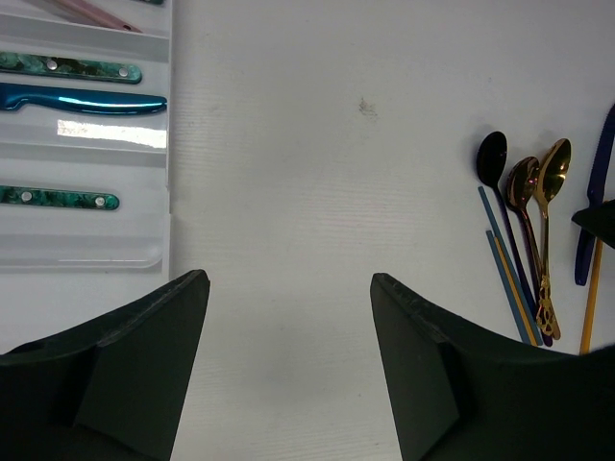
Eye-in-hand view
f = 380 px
Where's the spoon at (553,167) relative to the claw, left or right? -> Right.
Along the viewing direction, how far away is the spoon at (553,167)? -> Approx. 37.0 centimetres.
